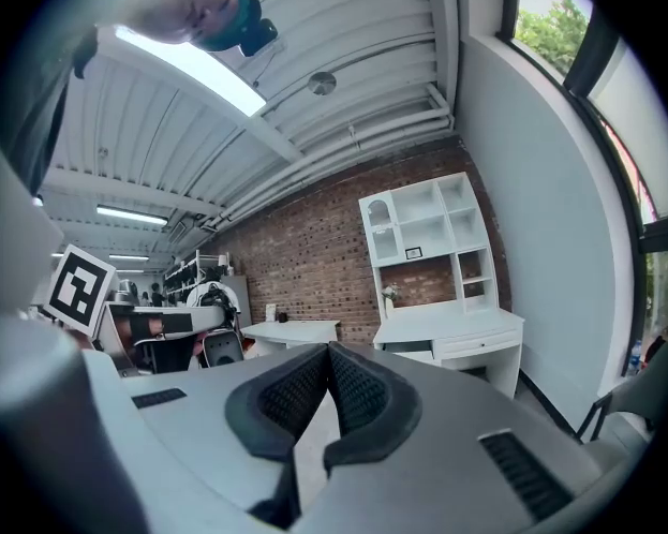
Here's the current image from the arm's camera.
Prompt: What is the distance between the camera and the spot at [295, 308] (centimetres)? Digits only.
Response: 206

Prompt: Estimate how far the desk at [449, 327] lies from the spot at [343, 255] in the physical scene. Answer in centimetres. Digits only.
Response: 122

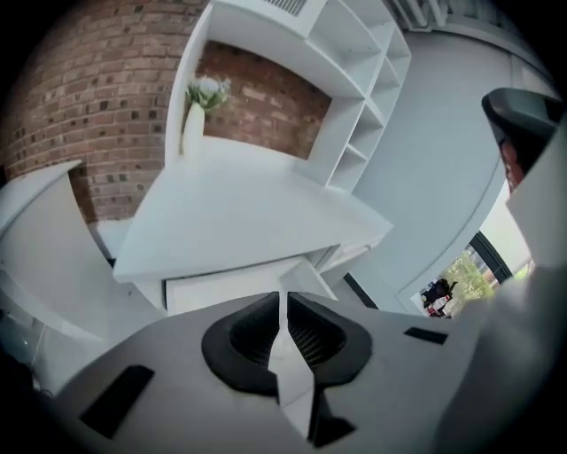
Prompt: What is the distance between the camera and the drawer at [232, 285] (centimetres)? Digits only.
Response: 27

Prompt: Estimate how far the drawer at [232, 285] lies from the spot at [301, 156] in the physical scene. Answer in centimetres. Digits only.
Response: 84

